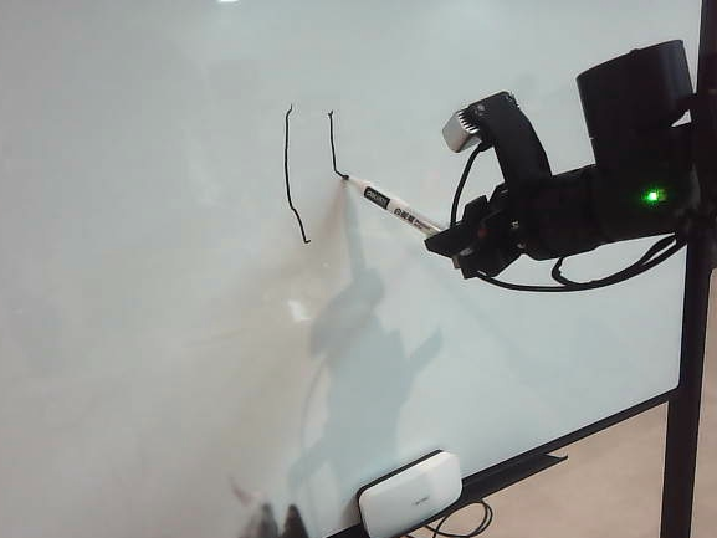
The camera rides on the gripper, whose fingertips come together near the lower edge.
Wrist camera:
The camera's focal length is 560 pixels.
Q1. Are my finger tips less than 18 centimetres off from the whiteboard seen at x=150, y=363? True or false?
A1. false

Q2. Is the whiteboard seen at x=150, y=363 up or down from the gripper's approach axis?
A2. down

